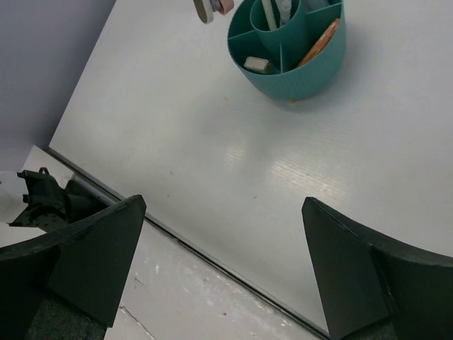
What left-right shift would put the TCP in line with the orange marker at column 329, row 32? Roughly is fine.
Right 12cm.

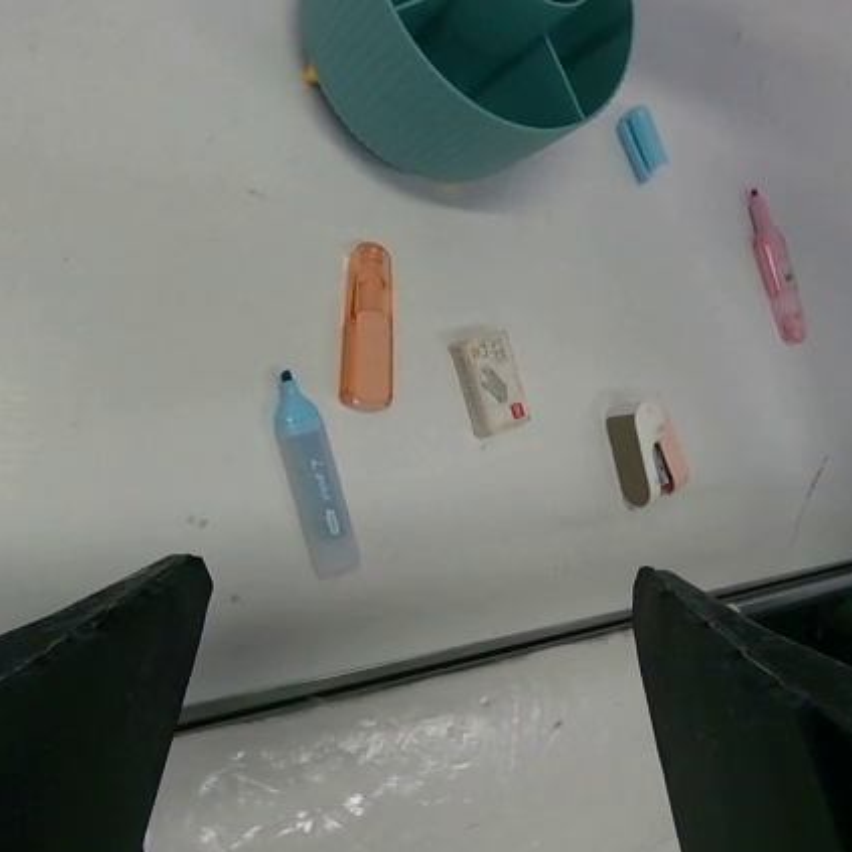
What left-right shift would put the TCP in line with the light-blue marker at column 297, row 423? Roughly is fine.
Left 7cm.

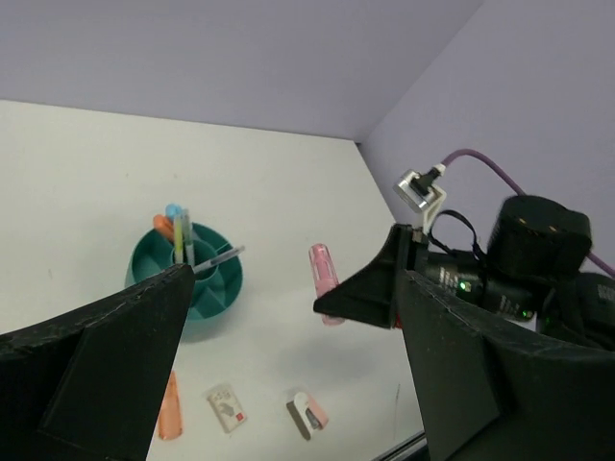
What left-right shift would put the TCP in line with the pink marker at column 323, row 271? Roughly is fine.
Right 2cm.

